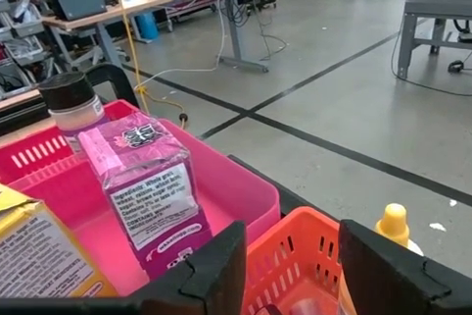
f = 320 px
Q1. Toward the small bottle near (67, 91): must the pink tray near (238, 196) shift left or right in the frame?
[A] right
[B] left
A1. B

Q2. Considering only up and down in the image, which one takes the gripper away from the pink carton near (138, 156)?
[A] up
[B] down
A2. B

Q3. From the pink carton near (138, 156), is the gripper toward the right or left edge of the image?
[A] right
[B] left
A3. A

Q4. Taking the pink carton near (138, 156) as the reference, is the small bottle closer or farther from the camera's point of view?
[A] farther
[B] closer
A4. A

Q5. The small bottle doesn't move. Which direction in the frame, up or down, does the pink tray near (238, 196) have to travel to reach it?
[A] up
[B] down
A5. A

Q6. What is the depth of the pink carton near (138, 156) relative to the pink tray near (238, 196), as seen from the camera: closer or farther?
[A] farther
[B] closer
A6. B

